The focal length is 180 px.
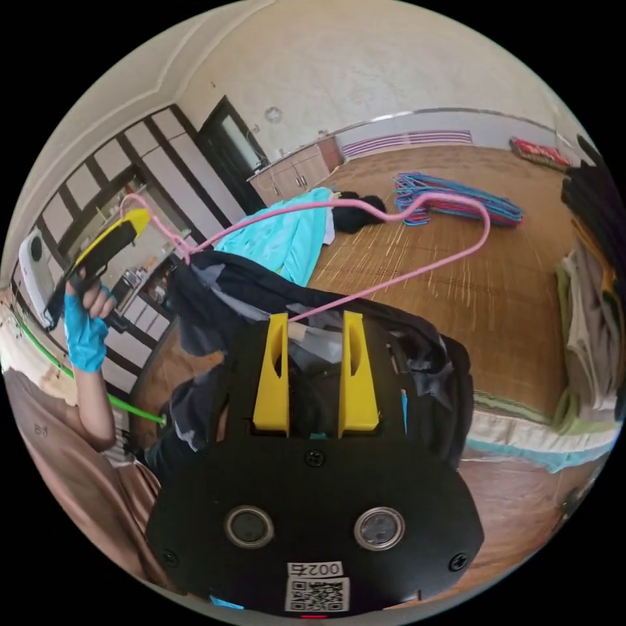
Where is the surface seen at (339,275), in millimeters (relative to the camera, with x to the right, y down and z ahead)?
(64, -105, 477)

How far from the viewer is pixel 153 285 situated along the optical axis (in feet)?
8.237

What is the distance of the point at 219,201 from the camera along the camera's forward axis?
9.662 ft

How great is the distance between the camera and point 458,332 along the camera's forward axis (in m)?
0.256

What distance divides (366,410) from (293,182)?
2669 mm

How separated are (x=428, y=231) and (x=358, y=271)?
0.830ft

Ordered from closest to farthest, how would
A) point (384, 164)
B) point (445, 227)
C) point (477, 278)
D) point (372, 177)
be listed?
point (477, 278) → point (445, 227) → point (372, 177) → point (384, 164)

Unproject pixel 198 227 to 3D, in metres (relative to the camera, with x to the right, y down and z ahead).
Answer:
(-2.207, -1.637, 2.803)

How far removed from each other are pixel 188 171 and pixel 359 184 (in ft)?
11.613

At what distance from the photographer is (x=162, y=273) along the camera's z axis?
2.594 m

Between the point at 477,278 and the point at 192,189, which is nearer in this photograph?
the point at 477,278

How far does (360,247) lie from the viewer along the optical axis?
0.517m

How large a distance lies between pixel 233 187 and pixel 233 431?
4.281 m

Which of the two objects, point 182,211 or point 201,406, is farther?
point 182,211

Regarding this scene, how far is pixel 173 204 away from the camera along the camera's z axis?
7.649 ft

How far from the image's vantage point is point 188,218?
2620 mm

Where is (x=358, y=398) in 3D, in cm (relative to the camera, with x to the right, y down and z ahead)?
(1.7, 3.3, 6.7)

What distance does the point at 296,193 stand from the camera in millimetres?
2161

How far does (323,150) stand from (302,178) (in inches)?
18.19

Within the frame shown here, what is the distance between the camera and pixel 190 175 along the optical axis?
2.354 meters

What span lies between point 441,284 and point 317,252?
367mm

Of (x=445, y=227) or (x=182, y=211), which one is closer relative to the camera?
(x=445, y=227)

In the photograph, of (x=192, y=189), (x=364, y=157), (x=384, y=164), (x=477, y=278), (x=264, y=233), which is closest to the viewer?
(x=477, y=278)
